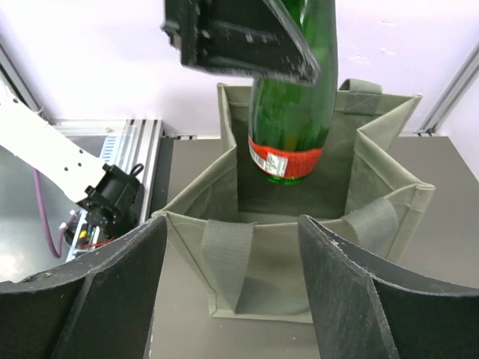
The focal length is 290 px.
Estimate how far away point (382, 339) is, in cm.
6.5
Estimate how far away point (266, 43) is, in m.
0.173
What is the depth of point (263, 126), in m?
0.231
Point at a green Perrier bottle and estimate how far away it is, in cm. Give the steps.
Position in the image: (290, 115)
Opposite edges: (254, 84), (335, 95)
Span in the image = √((335 - 254)² + (95 - 84)²) = 82 px
Real span ≈ 6.0 cm
Distance from the camera = focal length × real span / span in the image = 290 × 6.0 / 82 = 21.2 cm
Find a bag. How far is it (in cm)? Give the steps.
Position in the image: (233, 226)
Opposite edges: (165, 206), (430, 197)
Span in the image = √((430 - 165)² + (206 - 197)²) = 265 px
Real span ≈ 23.0 cm
Distance from the camera = focal length × real span / span in the image = 290 × 23.0 / 265 = 25.2 cm
